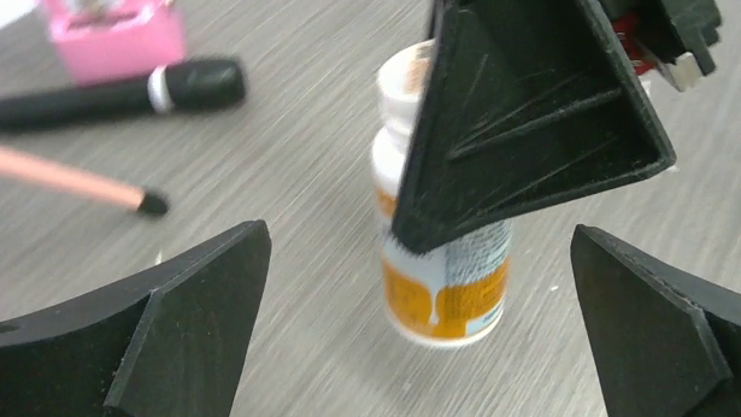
Q: Is the bottle less than 7 centimetres from the gripper's fingertips? Yes or no?
A: Yes
